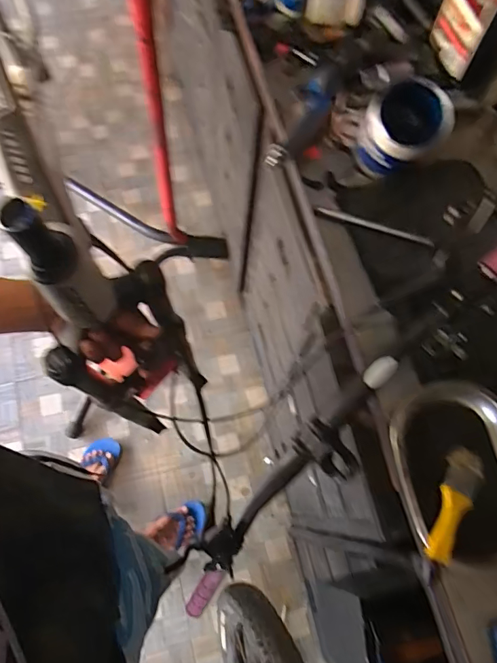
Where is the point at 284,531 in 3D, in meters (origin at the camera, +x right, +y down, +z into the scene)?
(0.100, 0.588, 1.266)

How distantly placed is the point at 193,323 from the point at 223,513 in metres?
0.971

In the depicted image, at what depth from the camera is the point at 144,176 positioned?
1694 millimetres

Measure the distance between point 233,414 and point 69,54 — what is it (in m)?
1.593

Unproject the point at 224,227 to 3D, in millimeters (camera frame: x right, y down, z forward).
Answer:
(-93, -344, 1598)

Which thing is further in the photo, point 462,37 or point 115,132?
point 115,132

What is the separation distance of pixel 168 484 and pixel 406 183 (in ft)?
3.346

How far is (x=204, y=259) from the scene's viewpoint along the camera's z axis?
1.585 m

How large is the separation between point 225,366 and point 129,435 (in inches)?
14.84

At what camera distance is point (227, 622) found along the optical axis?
106.5cm

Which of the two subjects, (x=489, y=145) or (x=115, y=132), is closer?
(x=489, y=145)

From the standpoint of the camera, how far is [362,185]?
73.1 cm

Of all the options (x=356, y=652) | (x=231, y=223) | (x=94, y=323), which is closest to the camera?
(x=94, y=323)

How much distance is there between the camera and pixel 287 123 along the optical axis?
762 millimetres

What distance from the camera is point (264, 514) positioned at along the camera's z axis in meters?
1.268

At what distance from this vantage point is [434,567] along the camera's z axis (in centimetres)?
49.3

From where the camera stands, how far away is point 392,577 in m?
0.650

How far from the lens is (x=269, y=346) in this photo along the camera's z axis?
1.318 metres

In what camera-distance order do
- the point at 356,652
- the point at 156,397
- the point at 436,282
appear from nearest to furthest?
1. the point at 436,282
2. the point at 356,652
3. the point at 156,397

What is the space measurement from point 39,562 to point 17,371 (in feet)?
4.093

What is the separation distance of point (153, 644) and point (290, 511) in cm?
52.4

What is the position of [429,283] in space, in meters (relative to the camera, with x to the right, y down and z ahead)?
(0.199, -0.048, 0.531)

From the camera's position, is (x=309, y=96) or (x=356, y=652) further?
(x=356, y=652)
